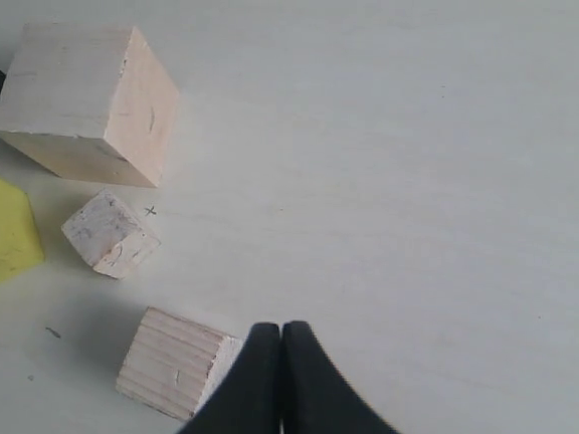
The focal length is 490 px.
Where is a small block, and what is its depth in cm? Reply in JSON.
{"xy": [179, 359], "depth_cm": 27.6}
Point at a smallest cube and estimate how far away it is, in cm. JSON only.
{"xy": [110, 236], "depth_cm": 31.5}
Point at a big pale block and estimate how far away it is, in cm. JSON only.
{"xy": [87, 100], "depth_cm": 29.8}
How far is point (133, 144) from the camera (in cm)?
32.0
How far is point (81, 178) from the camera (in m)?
0.37
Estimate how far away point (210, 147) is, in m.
0.37
